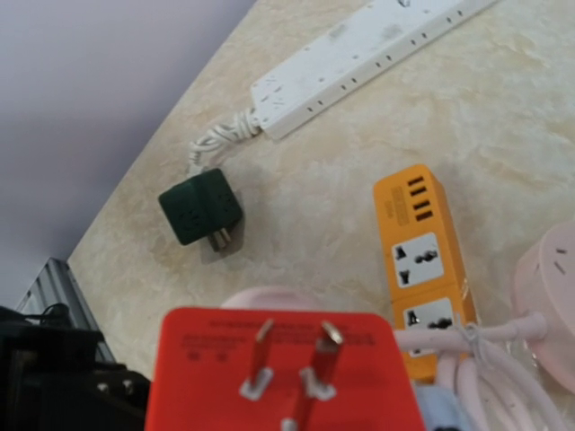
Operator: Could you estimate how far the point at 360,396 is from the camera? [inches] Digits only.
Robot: 4.0
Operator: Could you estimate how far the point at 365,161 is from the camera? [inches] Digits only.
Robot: 16.5
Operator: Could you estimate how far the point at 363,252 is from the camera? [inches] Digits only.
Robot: 14.9
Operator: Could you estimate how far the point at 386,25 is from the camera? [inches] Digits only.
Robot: 17.3
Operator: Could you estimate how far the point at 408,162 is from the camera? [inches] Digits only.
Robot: 15.4
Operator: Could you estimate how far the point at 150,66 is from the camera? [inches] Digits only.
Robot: 26.2
